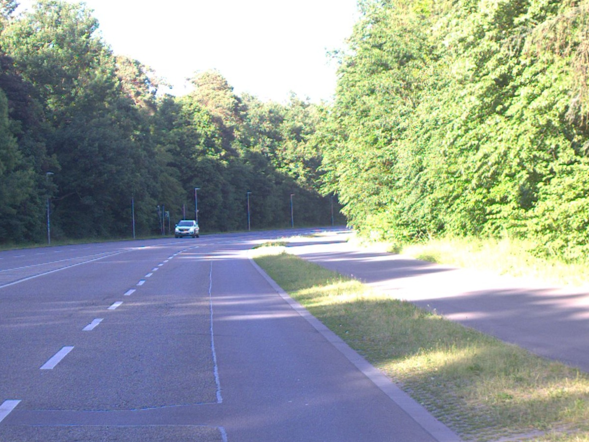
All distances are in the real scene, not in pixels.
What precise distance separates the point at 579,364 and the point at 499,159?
98.2 feet

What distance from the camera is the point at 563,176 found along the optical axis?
43094mm

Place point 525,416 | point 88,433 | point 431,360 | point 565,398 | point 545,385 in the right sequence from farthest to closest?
point 431,360 > point 545,385 > point 565,398 > point 525,416 > point 88,433

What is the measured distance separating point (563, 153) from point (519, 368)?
27.4 meters

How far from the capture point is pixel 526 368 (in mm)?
17162

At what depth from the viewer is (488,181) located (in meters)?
47.9

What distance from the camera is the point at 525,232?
52.9 metres

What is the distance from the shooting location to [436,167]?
63.4 meters

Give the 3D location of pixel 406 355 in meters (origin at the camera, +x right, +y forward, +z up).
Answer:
(1.28, 19.41, -1.53)

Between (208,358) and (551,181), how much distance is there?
28496 millimetres

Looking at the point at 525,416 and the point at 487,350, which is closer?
the point at 525,416

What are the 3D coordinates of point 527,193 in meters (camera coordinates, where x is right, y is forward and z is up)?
(6.24, 45.69, 0.74)

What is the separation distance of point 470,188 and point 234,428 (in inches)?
1685

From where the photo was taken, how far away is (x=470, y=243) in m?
59.7

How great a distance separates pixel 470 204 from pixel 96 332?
1311 inches

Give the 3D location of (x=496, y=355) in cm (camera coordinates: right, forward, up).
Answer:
(217, 1832, -144)

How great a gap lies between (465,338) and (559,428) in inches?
339

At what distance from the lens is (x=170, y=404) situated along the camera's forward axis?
47.1 feet

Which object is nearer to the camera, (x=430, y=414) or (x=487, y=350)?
(x=430, y=414)

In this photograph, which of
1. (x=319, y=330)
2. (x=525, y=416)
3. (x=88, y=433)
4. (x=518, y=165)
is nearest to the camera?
(x=88, y=433)

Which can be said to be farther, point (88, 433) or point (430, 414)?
point (430, 414)

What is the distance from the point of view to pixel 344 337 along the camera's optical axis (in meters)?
22.5

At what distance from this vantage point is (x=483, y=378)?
16.3 m
